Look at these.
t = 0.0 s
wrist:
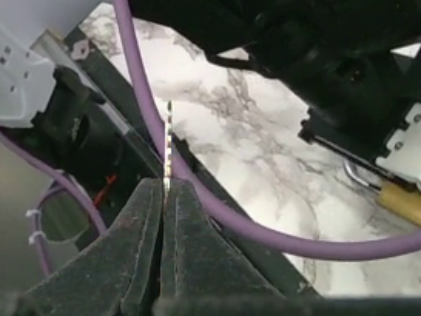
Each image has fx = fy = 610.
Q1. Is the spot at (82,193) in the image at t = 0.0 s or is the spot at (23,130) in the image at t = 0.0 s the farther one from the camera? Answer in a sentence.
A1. Of the spot at (82,193) in the image at t = 0.0 s and the spot at (23,130) in the image at t = 0.0 s, the one sitting further away is the spot at (82,193) in the image at t = 0.0 s.

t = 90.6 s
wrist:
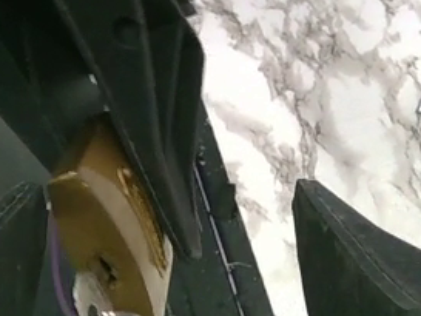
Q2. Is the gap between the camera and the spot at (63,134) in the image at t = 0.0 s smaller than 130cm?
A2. yes

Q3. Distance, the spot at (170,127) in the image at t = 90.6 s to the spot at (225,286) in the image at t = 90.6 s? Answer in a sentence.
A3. The distance from the spot at (170,127) in the image at t = 90.6 s to the spot at (225,286) in the image at t = 90.6 s is 38.1cm.

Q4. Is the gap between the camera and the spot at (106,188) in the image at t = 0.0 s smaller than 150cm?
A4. yes

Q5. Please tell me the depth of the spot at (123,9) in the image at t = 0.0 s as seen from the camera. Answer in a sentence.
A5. The spot at (123,9) in the image at t = 0.0 s lies at roughly 28.8cm from the camera.

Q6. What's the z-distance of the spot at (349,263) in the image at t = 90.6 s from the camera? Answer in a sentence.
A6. The spot at (349,263) in the image at t = 90.6 s lies at roughly 10.0cm from the camera.

